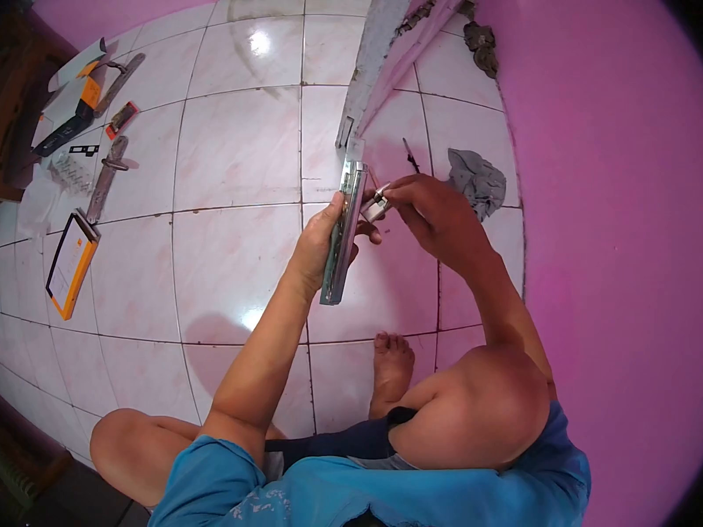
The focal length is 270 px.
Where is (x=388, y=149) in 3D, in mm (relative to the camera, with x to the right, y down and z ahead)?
(86, -258, 571)

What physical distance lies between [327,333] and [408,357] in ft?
0.619

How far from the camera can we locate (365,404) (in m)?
0.582

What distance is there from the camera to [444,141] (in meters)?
0.596

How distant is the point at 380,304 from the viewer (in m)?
0.588

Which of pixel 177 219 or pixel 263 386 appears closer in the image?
pixel 263 386

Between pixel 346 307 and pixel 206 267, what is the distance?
0.316m

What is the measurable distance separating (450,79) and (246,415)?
899mm

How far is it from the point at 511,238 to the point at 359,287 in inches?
16.64

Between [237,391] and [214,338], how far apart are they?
28.8 centimetres

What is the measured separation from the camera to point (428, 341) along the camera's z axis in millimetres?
603

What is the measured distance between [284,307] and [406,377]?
14.34 inches

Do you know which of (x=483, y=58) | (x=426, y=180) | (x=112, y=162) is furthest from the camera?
(x=483, y=58)

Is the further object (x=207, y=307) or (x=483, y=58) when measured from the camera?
(x=483, y=58)

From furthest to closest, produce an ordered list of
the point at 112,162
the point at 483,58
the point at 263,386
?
the point at 483,58
the point at 112,162
the point at 263,386

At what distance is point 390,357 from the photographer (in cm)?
56.4

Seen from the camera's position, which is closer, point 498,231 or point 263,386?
point 263,386

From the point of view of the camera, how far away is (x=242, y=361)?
314mm

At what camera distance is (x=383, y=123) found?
0.576 m

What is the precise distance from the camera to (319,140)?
0.558 metres

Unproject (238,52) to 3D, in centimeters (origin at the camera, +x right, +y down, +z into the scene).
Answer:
(-29.8, -57.0, 51.2)

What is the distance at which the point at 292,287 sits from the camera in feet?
1.152

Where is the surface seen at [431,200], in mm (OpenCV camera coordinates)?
(80, -63, 258)
